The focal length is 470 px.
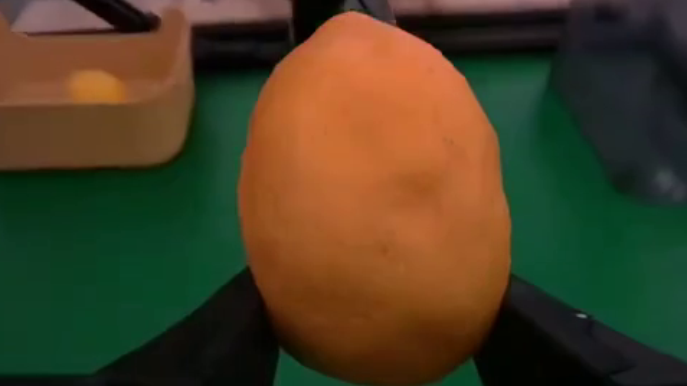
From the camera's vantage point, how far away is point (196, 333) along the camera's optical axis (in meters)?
0.070

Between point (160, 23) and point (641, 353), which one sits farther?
point (160, 23)

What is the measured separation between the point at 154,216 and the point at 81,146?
77 millimetres

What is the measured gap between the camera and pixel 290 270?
76 mm

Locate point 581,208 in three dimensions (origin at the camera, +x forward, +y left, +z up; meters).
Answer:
(0.373, -0.187, -0.012)

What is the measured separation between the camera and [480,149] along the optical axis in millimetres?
79

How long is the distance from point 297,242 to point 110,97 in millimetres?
372

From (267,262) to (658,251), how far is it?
363mm

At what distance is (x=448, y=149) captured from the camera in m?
0.074

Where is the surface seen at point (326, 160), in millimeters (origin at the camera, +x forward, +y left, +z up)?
(73, 3, 5)

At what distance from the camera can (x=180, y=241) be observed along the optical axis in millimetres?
345

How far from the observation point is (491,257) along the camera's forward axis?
81 mm

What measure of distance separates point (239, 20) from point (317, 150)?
1.647 ft

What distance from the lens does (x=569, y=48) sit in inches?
17.37

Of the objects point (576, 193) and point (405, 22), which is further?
point (405, 22)

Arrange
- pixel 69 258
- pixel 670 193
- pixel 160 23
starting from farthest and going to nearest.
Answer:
pixel 160 23, pixel 670 193, pixel 69 258

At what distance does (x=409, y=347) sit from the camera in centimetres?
7.9

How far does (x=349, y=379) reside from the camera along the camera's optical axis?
0.085 metres

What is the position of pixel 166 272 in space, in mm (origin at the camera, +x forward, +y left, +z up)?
(327, 125, -56)

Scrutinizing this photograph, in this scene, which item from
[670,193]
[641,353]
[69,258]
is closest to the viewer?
[641,353]

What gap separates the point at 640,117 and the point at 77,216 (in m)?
0.435

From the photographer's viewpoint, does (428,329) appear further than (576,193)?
No

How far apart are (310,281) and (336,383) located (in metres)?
0.228
